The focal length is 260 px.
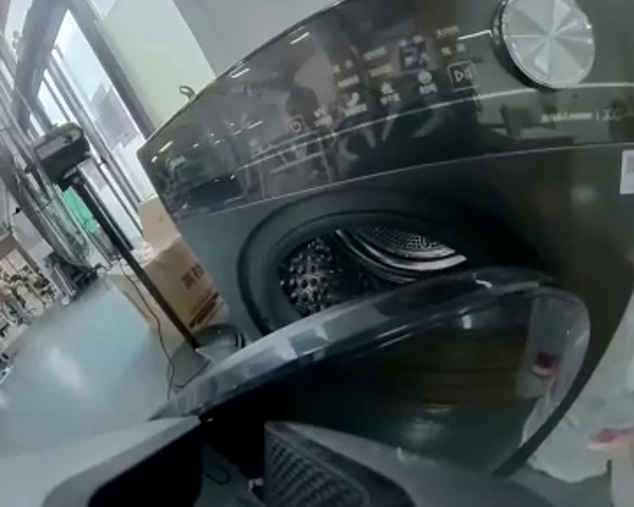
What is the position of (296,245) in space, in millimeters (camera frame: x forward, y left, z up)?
(348, 25, 10)

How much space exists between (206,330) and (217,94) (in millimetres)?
1257

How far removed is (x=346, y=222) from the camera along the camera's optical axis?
11.25 inches

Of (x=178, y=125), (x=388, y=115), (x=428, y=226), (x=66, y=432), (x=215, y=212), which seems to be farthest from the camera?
(x=66, y=432)

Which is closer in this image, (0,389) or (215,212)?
(215,212)

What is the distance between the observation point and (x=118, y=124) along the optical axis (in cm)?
167.8

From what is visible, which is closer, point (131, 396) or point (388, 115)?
point (388, 115)

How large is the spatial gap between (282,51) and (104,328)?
2490mm

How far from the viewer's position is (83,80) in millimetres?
1509

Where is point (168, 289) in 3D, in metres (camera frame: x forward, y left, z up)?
(1.139, 0.713, -0.166)

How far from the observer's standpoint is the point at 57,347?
1742 mm

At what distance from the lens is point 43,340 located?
1.993 meters

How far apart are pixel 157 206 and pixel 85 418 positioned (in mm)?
1346

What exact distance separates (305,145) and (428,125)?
0.103 m

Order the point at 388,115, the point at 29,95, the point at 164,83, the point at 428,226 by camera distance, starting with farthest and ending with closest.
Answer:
1. the point at 29,95
2. the point at 164,83
3. the point at 428,226
4. the point at 388,115

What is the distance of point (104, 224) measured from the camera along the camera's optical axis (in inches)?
28.93

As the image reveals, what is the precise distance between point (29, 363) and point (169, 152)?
11.481 ft

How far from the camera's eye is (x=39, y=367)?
1542 mm

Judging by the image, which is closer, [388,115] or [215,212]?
[388,115]

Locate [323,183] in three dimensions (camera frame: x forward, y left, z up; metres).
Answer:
(0.258, -0.007, 0.066)

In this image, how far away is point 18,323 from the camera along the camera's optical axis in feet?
8.611

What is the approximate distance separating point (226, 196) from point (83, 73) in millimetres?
2546

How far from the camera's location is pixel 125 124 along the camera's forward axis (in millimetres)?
1659
